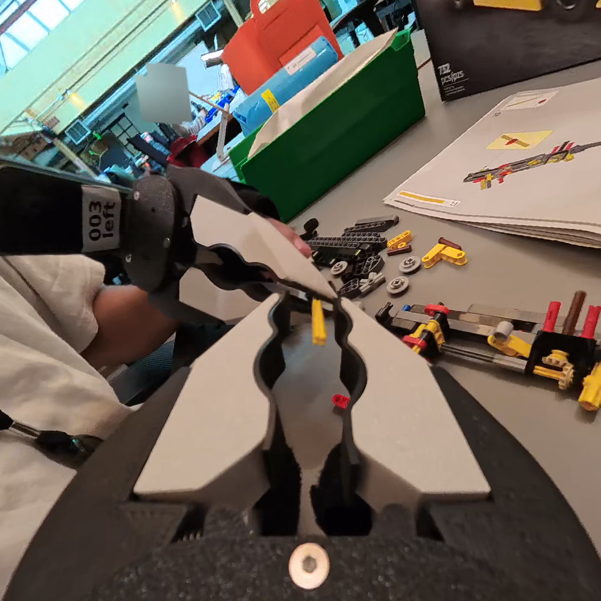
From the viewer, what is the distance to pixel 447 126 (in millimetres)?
446

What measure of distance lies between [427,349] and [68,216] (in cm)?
21.8

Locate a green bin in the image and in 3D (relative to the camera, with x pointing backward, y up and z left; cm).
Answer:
(331, 139), at (-49.1, 21.8, -4.5)

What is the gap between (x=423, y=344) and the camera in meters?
0.19

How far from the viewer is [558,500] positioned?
5.6cm

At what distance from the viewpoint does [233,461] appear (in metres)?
0.07

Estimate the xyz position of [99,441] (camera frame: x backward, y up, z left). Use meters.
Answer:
(-0.240, -0.104, 0.145)

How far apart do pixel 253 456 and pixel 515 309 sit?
189mm

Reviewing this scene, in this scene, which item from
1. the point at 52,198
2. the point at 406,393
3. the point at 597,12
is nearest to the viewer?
the point at 406,393

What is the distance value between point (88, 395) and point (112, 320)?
145mm

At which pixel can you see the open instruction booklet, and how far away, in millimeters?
[563,178], 244 millimeters

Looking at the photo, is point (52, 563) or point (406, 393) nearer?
point (52, 563)

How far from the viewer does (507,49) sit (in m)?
0.41

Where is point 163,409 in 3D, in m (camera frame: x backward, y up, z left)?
(-0.081, -0.027, 0.033)

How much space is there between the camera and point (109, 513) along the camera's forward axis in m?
0.06

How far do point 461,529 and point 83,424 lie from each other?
279mm

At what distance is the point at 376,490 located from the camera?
65mm

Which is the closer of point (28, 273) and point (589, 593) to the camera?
point (589, 593)

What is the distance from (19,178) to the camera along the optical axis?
17.0 centimetres

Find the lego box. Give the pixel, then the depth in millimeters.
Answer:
[563, 2], 344 millimeters
